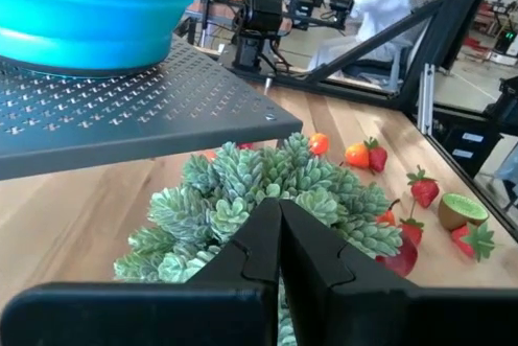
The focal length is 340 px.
Width across the brownish-green kiwi @ (x=460, y=210), please. (in cm) Round it.
5 cm wide.
Is the perforated metal stand @ (x=7, y=122) nearer to the camera than the brownish-green kiwi @ (x=460, y=210), or the other way round?
The perforated metal stand is in front.
please estimate depth for the blue bowl @ (x=72, y=23)
(in cm) Round it.
20 cm, roughly.
